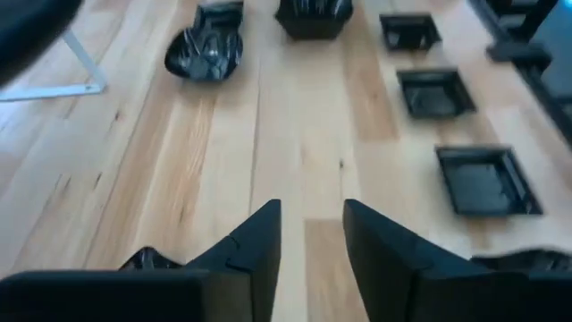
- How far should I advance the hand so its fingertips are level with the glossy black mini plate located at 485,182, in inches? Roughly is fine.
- 5 in
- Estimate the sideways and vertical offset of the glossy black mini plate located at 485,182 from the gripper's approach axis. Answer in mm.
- right by 147 mm; down by 36 mm
